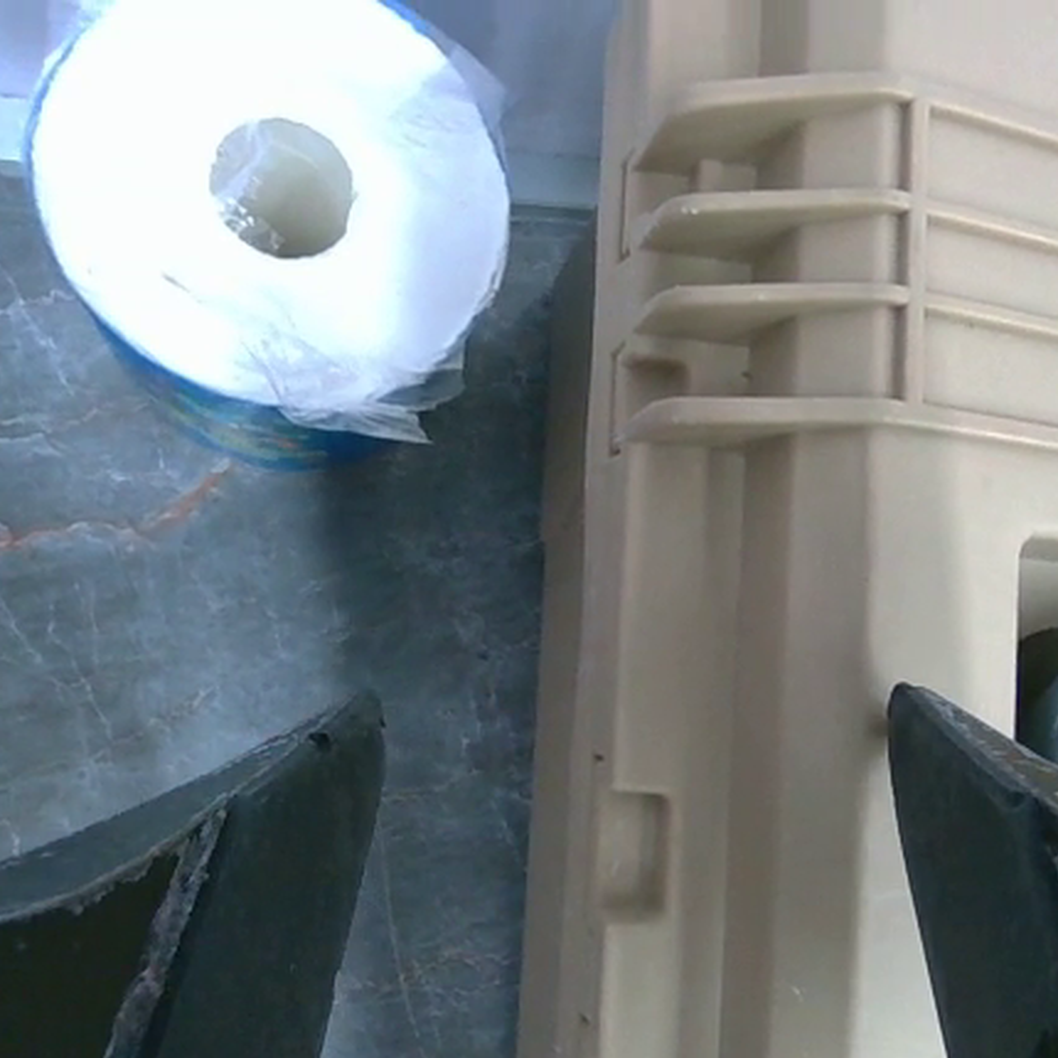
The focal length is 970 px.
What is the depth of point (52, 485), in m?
0.304
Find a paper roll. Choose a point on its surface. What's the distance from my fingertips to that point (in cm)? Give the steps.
Where the fingertips would meet: at (633, 721), depth ≈ 14.9 cm
Paper roll: at (269, 183), depth ≈ 23.4 cm
Forward = object depth − fingertip depth = 23.4 − 14.9 = 8.5 cm
Right of the fingertips ≈ -9.0 cm
Down from the fingertips ≈ -12.0 cm
Straight-line distance = √(forward² + right² + down²) = √(8.5² + (-9.0)² + (-12.0)²) = 17.2 cm
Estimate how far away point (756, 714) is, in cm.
16.2
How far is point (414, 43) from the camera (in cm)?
25.2
